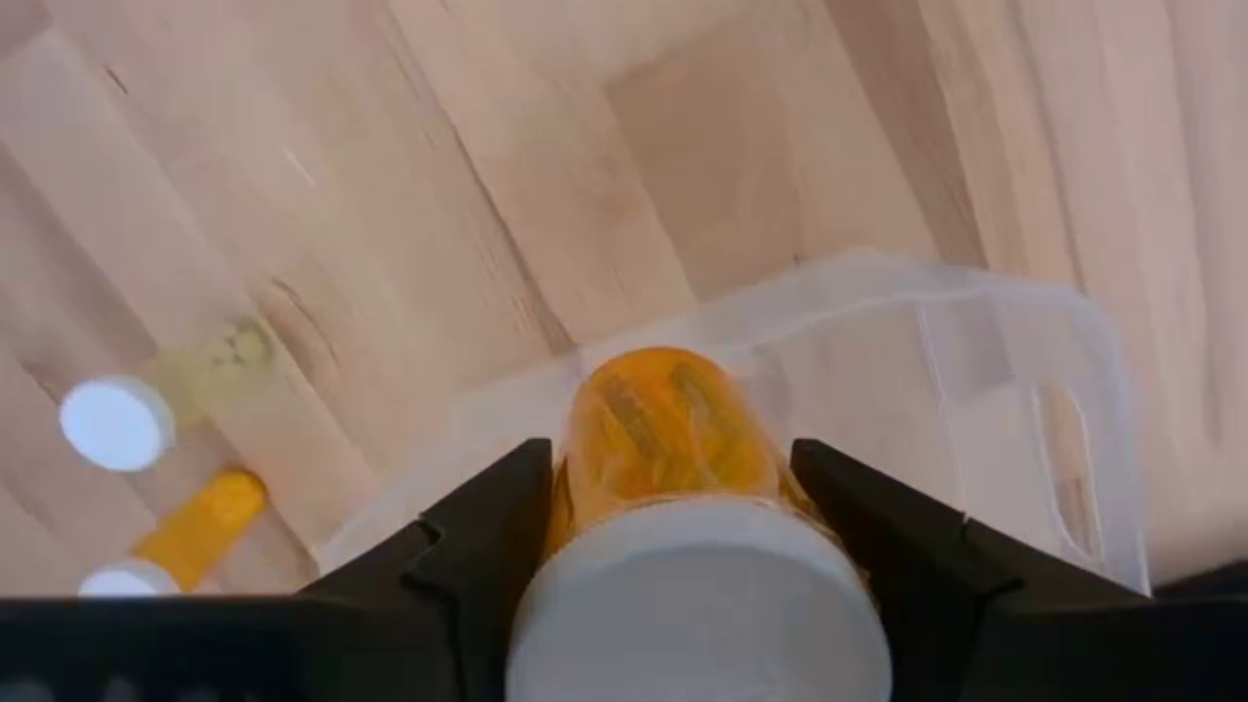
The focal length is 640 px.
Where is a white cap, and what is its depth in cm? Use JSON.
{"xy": [699, 603], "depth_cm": 6.9}
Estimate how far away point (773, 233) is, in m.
0.207
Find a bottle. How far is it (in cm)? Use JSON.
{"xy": [127, 412], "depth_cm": 16.6}
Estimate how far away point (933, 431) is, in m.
0.233
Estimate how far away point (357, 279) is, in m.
0.214
